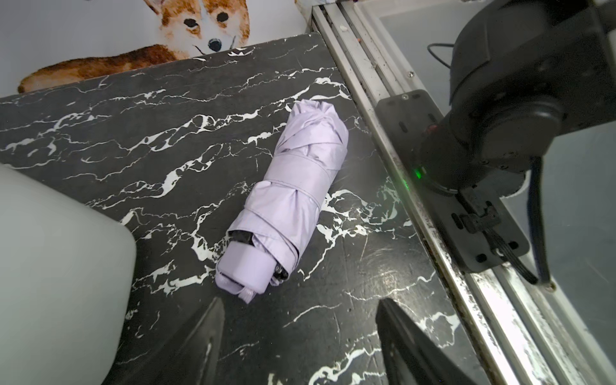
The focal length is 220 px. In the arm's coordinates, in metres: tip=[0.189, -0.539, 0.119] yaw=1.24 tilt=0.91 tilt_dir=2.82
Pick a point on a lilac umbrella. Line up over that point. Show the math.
Lilac umbrella: pixel (272, 227)
Spot straight below the gripper: (302, 302)
Error right in the image: about -0.020 m
Error up in the image: about 0.047 m
Image right, in the arm's axes = (cos(yaw), sin(yaw)) = (cos(1.24), sin(1.24)) = (0.325, 0.946)
Image up, in the arm's axes = (-sin(yaw), cos(yaw)) = (-0.946, 0.325)
Move = error right * image right + error up * image up = -0.020 * (0.325, 0.946) + 0.047 * (-0.946, 0.325) = (-0.051, -0.004) m
New position = tip + move = (0.189, -0.539) + (-0.051, -0.004) = (0.138, -0.543) m
Distance to move = sqrt((-0.051)^2 + (-0.004)^2) = 0.051 m
Lined up before moving (within 0.02 m)? 0.051 >= 0.02, so no
